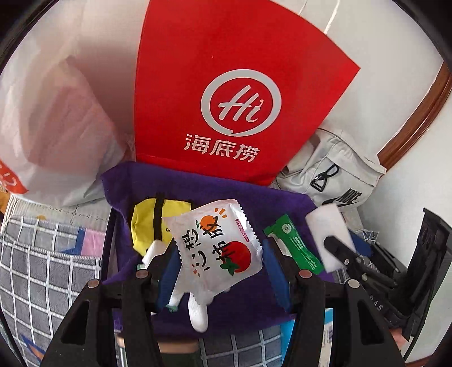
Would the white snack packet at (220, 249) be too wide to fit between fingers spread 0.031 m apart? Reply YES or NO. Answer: YES
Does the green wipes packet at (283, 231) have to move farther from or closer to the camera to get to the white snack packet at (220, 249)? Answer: closer
